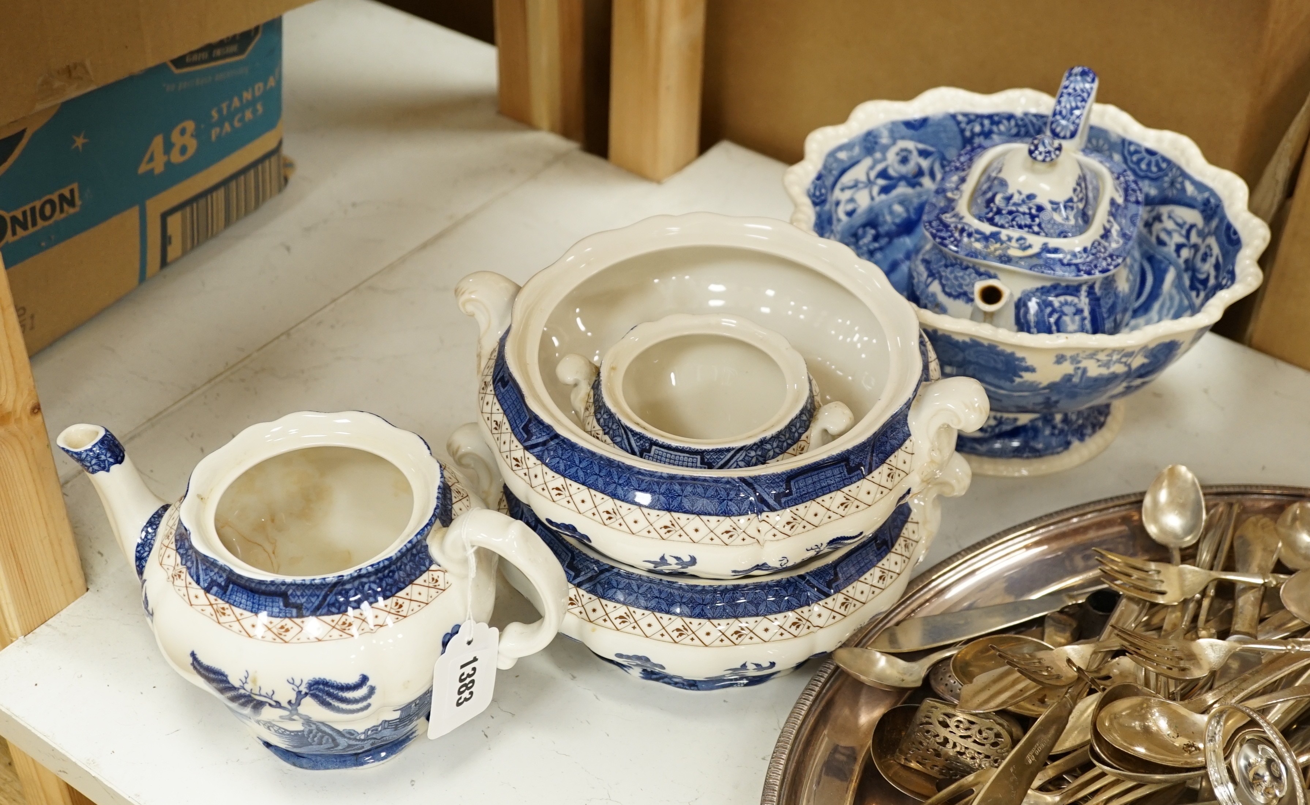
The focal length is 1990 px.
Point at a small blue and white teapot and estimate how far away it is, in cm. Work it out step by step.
Position in the image: (317, 576)
Edge pixels: (58, 442), (545, 643)
Size in pixels = sqrt((545 - 58)**2 + (643 - 442)**2) = 527 px
True size ~ 24.9 cm
Distance = focal length * true size / size in pixels = 1990 * 24.9 / 527 = 94.0 cm
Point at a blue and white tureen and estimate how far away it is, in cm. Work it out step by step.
Position in the image: (715, 500)
Edge pixels: (480, 363), (979, 422)
Size in pixels = sqrt((979 - 480)**2 + (422 - 363)**2) = 502 px
True size ~ 25.0 cm
Distance = focal length * true size / size in pixels = 1990 * 25.0 / 502 = 99.1 cm
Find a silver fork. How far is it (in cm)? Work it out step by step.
Position in the image: (1167, 577)
Edge pixels: (1100, 572), (1285, 580)
Size in pixels = sqrt((1285 - 1100)**2 + (580 - 572)**2) = 185 px
True size ~ 9.7 cm
Distance = focal length * true size / size in pixels = 1990 * 9.7 / 185 = 104.3 cm
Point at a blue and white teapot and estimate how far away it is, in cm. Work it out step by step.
Position in the image: (1034, 229)
Edge pixels: (971, 318), (1096, 80)
Size in pixels = sqrt((1096 - 971)**2 + (318 - 80)**2) = 269 px
True size ~ 15.2 cm
Distance = focal length * true size / size in pixels = 1990 * 15.2 / 269 = 112.4 cm
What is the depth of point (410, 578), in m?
0.93
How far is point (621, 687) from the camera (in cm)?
105.8
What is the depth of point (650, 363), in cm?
106.8
